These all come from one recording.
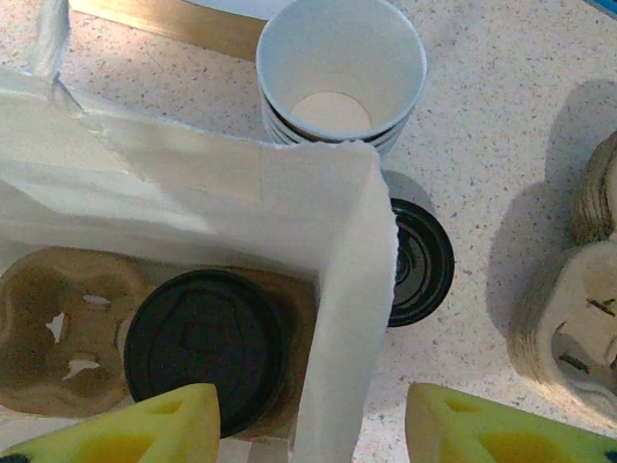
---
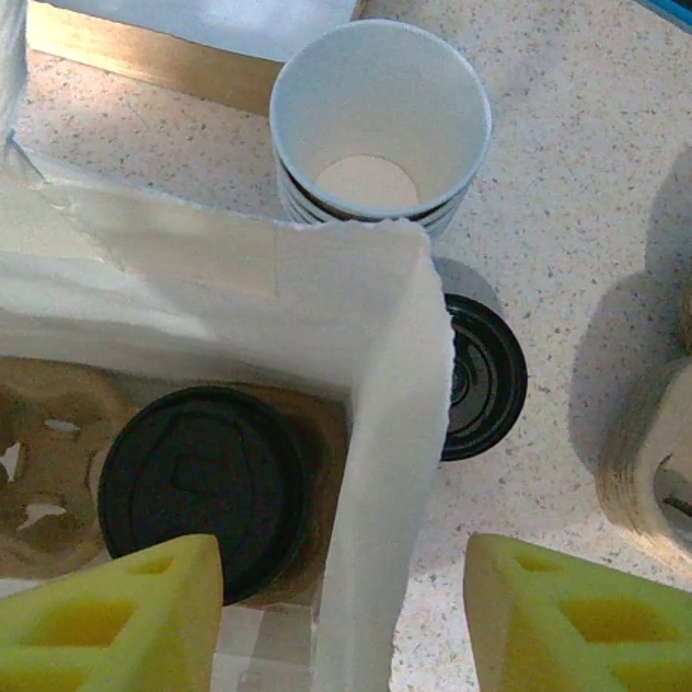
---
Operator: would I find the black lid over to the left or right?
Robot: left
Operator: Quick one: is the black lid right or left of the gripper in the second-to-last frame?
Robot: left
